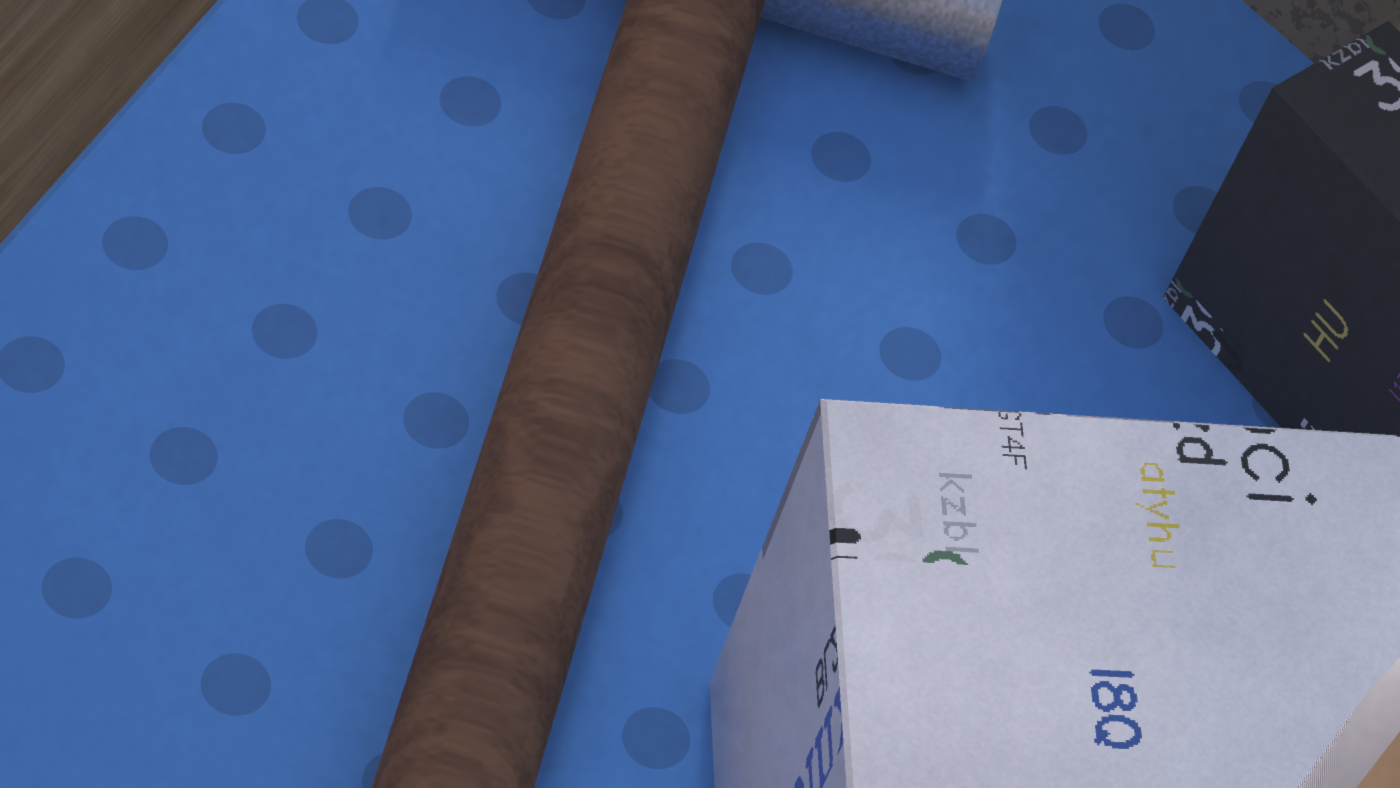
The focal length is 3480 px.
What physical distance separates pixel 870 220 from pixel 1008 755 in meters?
0.183

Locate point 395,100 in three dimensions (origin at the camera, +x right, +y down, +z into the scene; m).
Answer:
(-0.057, -0.055, 0.647)

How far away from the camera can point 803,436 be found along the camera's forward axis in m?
0.624

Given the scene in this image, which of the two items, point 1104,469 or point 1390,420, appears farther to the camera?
point 1390,420

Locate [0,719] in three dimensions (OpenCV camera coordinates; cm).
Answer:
(-11.4, 5.3, 56.6)

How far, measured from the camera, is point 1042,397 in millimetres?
638

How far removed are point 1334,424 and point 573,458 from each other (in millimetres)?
144

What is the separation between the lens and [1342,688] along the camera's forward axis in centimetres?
50.6

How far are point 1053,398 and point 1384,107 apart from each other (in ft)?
0.270

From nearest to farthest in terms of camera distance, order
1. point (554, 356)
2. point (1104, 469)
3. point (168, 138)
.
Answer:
point (1104, 469) → point (554, 356) → point (168, 138)

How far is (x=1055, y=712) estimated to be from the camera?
49.5 centimetres

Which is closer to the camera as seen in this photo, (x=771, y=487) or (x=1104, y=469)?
(x=1104, y=469)

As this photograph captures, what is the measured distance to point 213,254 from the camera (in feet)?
2.040

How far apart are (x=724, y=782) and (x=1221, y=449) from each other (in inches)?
4.14

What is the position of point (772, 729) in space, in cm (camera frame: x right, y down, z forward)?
(1.1, 5.2, 53.7)

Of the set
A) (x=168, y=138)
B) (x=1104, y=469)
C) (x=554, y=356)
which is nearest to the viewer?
(x=1104, y=469)

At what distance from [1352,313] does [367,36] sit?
0.622 ft

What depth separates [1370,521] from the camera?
0.522 meters

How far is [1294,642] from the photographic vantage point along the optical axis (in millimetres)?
508

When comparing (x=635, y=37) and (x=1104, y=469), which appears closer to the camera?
(x=1104, y=469)

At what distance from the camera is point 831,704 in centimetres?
49.6

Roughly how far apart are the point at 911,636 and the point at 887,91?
0.642 ft

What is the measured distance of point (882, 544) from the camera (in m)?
0.505
